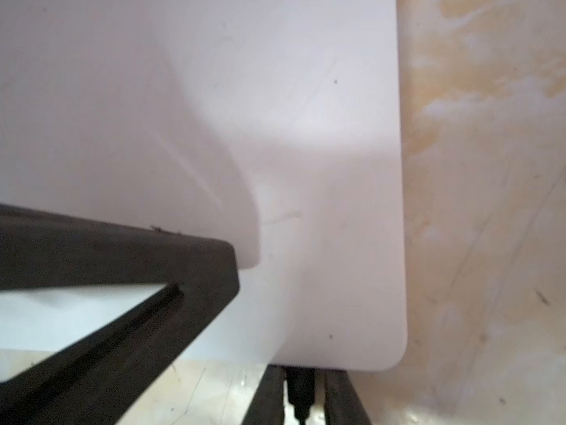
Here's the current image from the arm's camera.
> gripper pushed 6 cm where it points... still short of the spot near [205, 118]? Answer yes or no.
No.
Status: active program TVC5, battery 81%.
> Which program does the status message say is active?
TVC5
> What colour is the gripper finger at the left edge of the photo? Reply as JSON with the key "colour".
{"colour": "black"}
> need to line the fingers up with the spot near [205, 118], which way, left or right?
Left.
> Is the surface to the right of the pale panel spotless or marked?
Marked with scuffs and specks
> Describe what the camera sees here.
A flat, pale panel with rounded corners lies on a light, beige-patterned surface that has scuffs and dark specks. Dark gripper parts reach in from the left and the bottom edge. A soft shadow falls across the panel.
